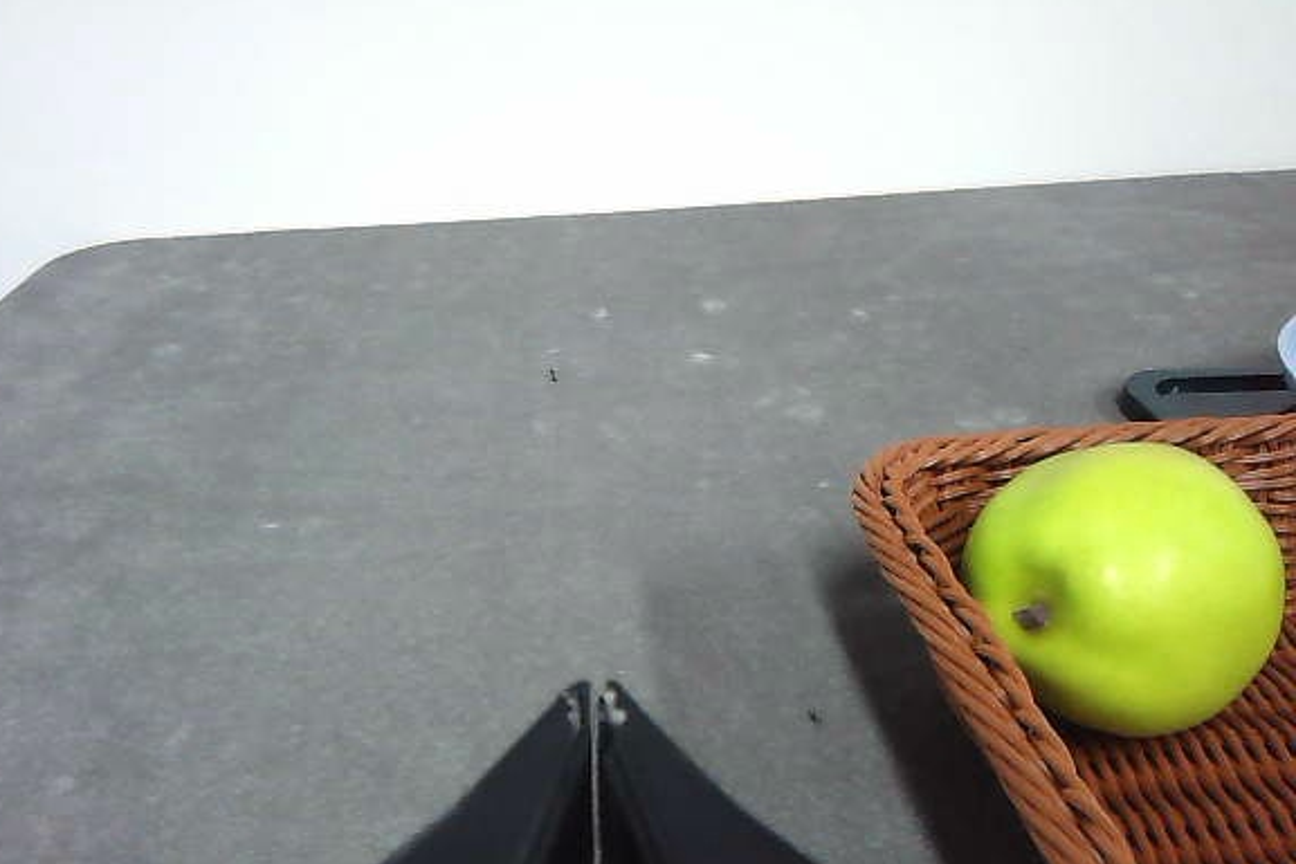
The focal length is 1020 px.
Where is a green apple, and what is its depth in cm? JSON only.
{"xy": [1133, 584], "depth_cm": 23.2}
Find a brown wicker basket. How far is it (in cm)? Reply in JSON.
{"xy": [937, 580], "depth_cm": 24.7}
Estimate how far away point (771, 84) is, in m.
0.704
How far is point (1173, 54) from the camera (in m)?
0.716
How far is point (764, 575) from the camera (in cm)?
36.1
